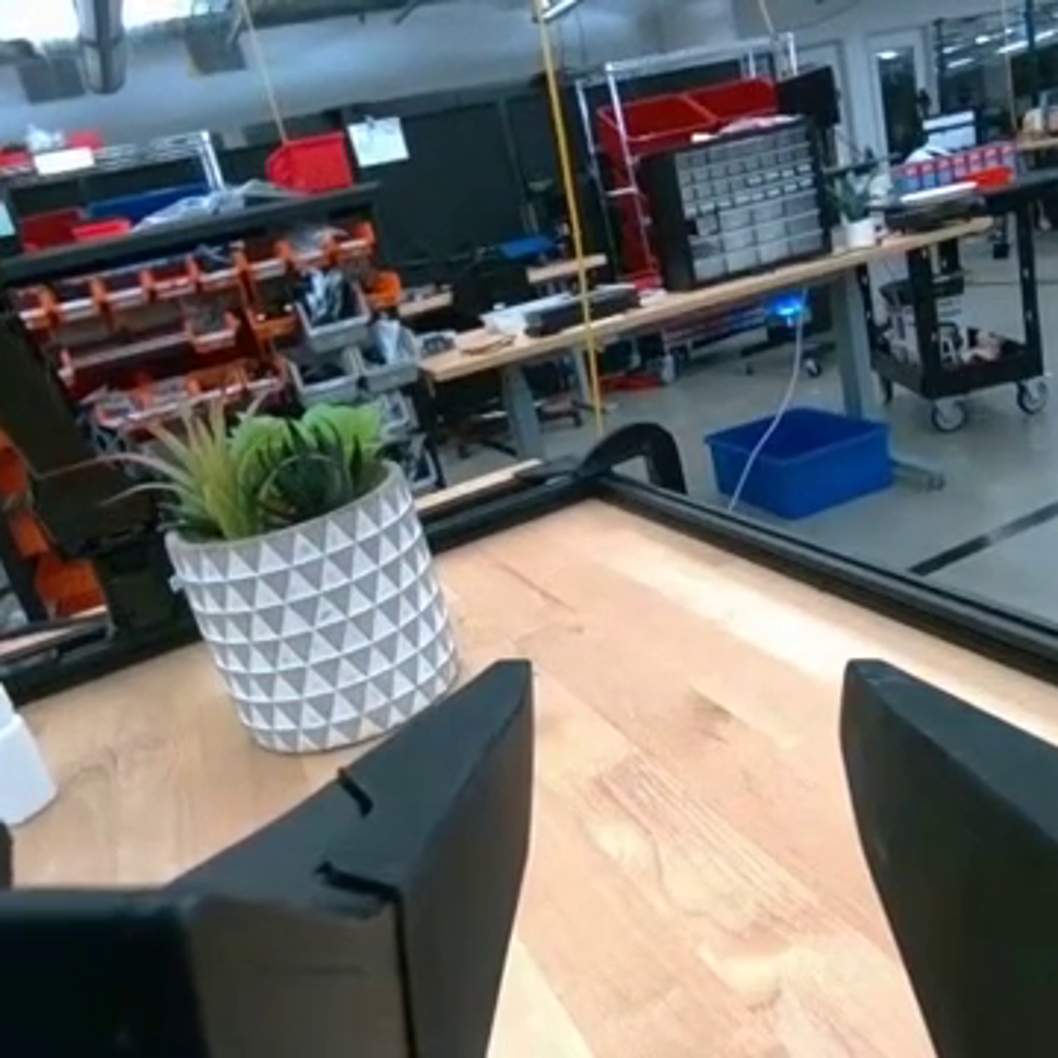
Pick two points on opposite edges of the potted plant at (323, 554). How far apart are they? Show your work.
Real span ≈ 12.4 cm
Edges: (194, 614), (416, 512)
Span in the image = √((416 − 194)² + (614 − 512)²) = 244 px
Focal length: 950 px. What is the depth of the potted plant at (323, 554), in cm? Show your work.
Depth = focal length × real span ÷ span in the image = 950 × 12.4 ÷ 244 = 48.3 cm
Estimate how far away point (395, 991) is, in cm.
5.9
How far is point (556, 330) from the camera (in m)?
2.492
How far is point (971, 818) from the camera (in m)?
0.075
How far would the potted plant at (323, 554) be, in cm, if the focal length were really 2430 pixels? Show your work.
Depth = focal length × real span ÷ span in the image = 2430 × 12.4 ÷ 244 = 123.5 cm
